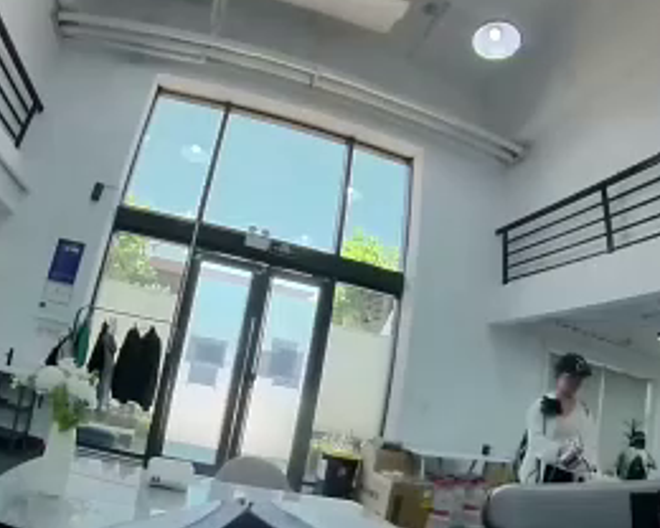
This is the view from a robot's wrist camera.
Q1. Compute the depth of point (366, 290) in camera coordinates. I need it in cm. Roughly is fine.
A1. 485 cm

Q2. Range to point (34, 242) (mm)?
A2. 3281 mm

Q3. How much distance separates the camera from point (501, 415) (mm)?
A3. 4761 mm

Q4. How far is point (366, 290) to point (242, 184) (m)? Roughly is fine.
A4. 2.04 m

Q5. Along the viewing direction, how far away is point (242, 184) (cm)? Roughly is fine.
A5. 466 cm

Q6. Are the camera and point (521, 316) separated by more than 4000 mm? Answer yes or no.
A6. yes

